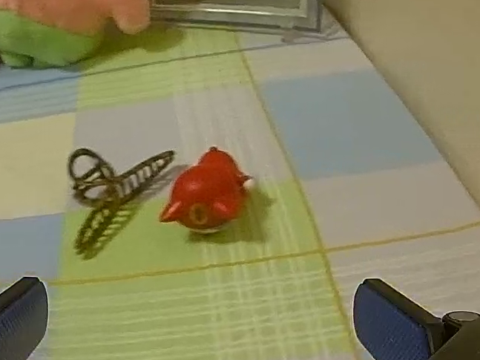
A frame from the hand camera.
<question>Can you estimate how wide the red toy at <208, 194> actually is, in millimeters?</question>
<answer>approximately 46 mm</answer>
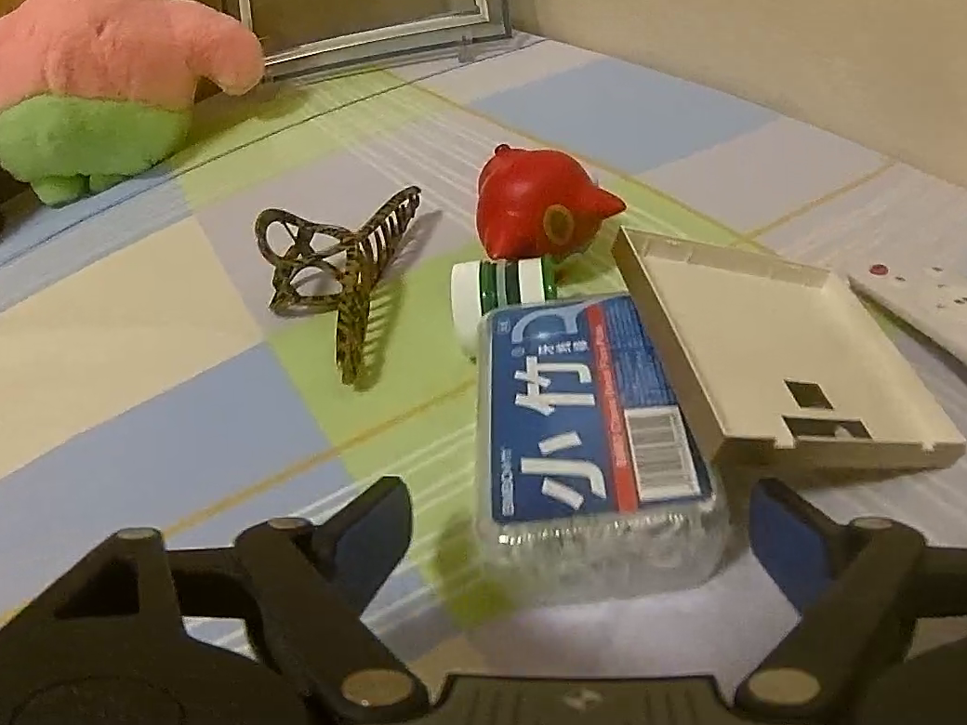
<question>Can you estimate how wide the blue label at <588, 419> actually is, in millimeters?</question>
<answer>approximately 45 mm</answer>
